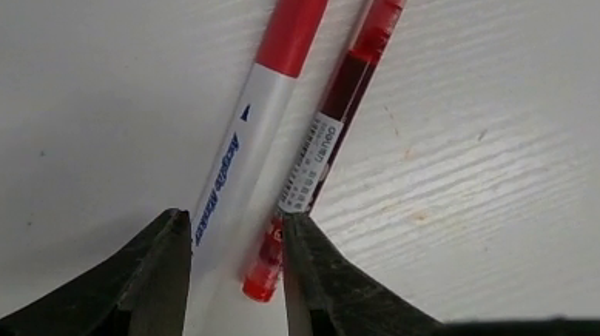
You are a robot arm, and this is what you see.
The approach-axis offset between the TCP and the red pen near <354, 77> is 3.8cm.
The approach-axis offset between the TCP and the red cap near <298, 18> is 4.5cm.
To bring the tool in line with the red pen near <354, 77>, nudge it right.
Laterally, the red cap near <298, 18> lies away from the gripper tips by 1.7cm right.
